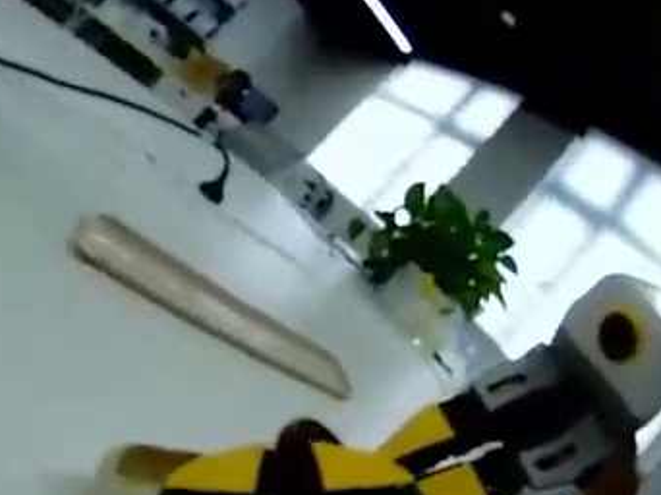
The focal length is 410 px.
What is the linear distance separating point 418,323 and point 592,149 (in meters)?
2.549

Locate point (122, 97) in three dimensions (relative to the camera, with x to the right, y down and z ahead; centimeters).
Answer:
(-32.7, -24.6, 55.5)

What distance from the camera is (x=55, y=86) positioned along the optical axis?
338 millimetres

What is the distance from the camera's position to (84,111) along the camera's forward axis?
1.164 feet

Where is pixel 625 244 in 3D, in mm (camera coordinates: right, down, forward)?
(1929, -47, 2118)

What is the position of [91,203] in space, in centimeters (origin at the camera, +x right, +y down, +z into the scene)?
(-15.2, -3.0, 22.6)

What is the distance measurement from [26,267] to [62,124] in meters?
0.211

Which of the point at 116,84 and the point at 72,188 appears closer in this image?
the point at 72,188

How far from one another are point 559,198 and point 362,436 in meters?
2.820

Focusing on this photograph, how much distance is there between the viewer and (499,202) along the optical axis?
9.112ft

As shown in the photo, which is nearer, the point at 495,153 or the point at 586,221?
the point at 586,221

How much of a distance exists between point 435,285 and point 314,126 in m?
3.814

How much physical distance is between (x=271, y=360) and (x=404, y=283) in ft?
2.615

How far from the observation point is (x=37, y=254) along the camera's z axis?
0.147 meters

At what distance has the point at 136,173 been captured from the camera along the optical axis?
0.338 m

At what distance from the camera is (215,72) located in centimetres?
265.9

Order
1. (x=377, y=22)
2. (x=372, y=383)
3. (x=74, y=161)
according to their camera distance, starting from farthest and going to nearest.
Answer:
1. (x=377, y=22)
2. (x=372, y=383)
3. (x=74, y=161)

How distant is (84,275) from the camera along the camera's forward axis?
0.546 ft

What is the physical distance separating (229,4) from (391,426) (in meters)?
4.923

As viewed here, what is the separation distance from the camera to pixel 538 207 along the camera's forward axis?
8.551 ft

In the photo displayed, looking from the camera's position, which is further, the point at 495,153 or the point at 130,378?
the point at 495,153

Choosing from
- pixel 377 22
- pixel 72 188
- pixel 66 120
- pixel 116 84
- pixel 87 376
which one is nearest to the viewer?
pixel 87 376

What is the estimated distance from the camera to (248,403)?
0.197 meters
